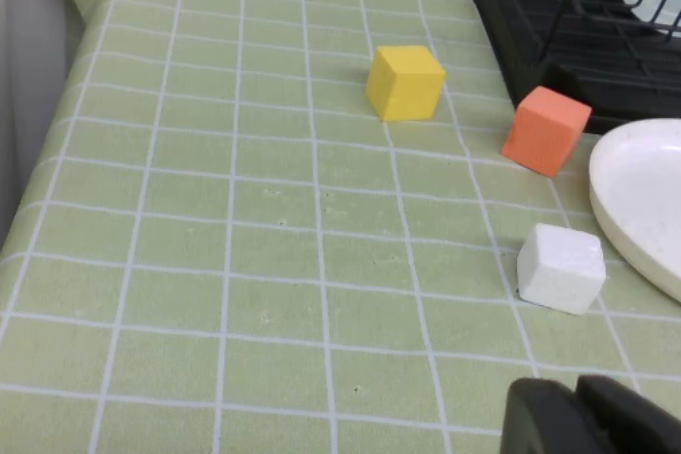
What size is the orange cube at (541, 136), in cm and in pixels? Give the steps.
Real size ≈ 4.8 cm
Opposite edges: (528, 166), (560, 95)
Size in pixels = √((560 − 528)² + (166 − 95)²) = 78 px
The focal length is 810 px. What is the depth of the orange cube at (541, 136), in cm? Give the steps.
Distance from the camera = focal length × real size / size in pixels = 810 × 4.8 / 78 = 49.8 cm
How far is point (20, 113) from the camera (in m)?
0.929
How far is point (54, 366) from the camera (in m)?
0.359
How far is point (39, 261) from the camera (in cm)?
40.9
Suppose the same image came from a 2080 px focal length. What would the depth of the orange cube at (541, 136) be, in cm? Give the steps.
Distance from the camera = focal length × real size / size in pixels = 2080 × 4.8 / 78 = 128.0 cm
